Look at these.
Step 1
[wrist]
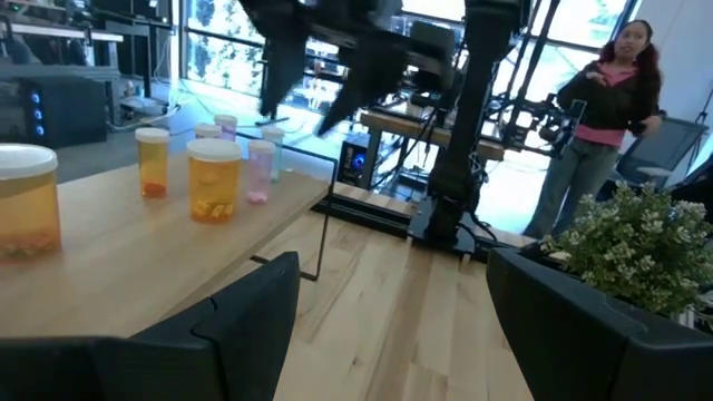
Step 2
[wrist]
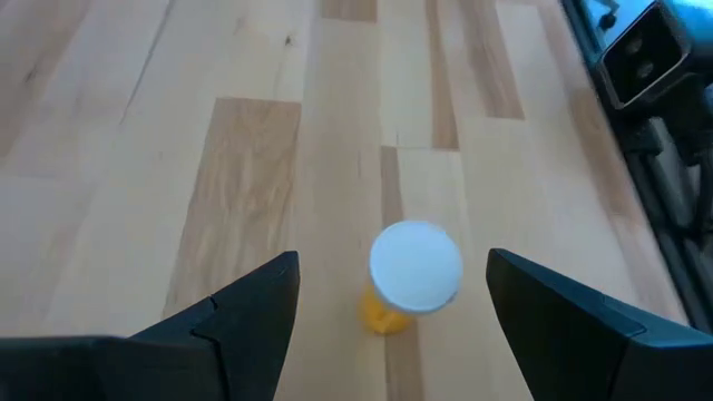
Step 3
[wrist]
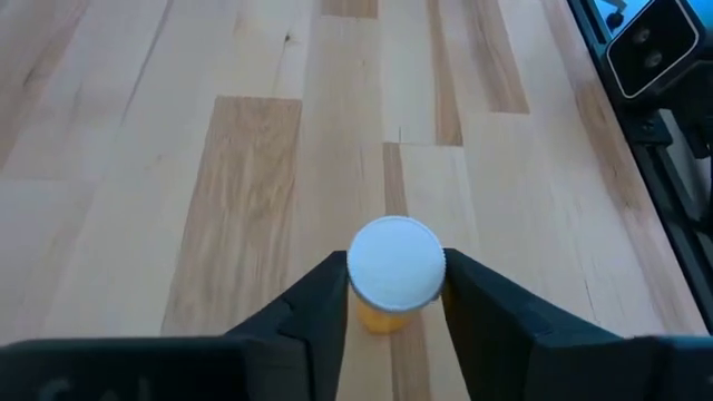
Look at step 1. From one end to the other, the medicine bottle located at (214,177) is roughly 3.0 inches.
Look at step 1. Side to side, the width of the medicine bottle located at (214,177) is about 1.6 inches.
